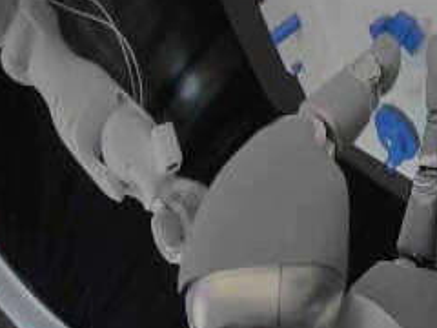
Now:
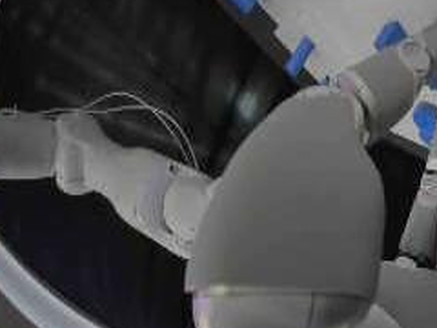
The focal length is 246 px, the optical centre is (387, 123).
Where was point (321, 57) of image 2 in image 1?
[302, 38]
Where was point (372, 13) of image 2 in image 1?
[364, 8]
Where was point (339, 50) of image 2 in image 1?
[322, 34]
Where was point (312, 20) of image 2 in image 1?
[304, 1]
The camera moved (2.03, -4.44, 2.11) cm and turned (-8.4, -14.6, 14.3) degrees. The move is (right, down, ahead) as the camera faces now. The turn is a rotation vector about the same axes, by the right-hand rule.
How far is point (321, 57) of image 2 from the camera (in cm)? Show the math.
In image 1: (302, 38)
Lens distortion: too large to triangulate
Estimated depth ≈ 28.6 cm
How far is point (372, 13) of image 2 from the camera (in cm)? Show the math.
In image 1: (364, 8)
Lens distortion: too large to triangulate
Estimated depth ≈ 16.6 cm
